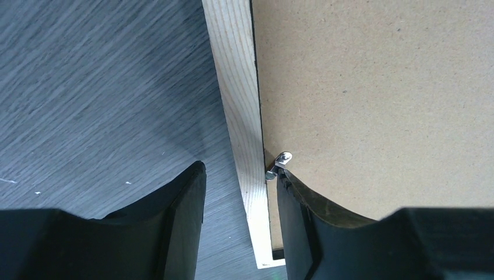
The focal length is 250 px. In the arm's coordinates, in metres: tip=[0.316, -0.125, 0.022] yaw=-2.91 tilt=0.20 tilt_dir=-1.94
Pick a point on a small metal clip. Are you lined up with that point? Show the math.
Small metal clip: pixel (279, 165)
Going straight down, the gripper lands at: (241, 171)
Gap right in the image ≈ 0.021 m
Gap up in the image ≈ 0.006 m
Image right, in the arm's axes = (cos(yaw), sin(yaw)) = (cos(-2.91), sin(-2.91)) = (-0.973, -0.230)
Image up, in the arm's axes = (-sin(yaw), cos(yaw)) = (0.230, -0.973)
Move = gap right · image right + gap up · image up = 0.021 · (-0.973, -0.230) + 0.006 · (0.230, -0.973) = (-0.019, -0.011) m
Target = tip + move = (0.316, -0.125) + (-0.019, -0.011) = (0.297, -0.136) m
Length of the move = √((-0.019)² + (-0.011)²) = 0.022 m
Lined up (within 0.02 m)? 0.022 ≥ 0.02, so no
